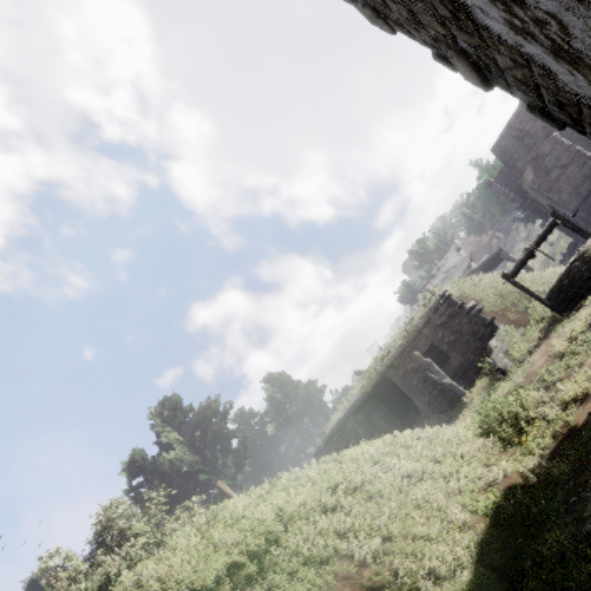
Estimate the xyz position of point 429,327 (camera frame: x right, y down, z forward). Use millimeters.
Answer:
(4477, 1157, 17596)

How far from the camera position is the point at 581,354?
9.52 metres

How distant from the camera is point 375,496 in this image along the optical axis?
7.17 meters

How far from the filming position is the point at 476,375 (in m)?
16.8

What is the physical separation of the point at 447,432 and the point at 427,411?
27.9ft

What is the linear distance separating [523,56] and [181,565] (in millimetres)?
5955

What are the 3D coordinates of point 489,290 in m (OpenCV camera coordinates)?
(6.68, -0.06, 18.20)

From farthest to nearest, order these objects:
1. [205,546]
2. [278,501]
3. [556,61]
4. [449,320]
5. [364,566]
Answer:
1. [449,320]
2. [278,501]
3. [205,546]
4. [364,566]
5. [556,61]

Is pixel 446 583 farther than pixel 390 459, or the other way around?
pixel 390 459

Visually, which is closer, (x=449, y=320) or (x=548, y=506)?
(x=548, y=506)

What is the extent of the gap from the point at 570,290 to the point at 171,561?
1143cm

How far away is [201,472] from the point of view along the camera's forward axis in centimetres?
3658

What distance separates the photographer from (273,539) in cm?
616

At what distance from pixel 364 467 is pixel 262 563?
8.15ft

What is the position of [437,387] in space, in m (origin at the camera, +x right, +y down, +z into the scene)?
(4.85, 3.20, 17.63)

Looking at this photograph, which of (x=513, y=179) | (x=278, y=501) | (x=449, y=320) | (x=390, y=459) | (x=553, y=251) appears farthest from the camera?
(x=553, y=251)

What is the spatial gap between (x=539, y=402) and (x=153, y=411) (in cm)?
3281

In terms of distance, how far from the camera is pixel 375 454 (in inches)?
325

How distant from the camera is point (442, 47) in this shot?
18.7ft

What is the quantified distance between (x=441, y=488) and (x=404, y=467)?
648 millimetres

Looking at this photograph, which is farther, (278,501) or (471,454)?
(471,454)

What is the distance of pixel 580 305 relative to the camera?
41.9ft

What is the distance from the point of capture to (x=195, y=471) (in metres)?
36.8
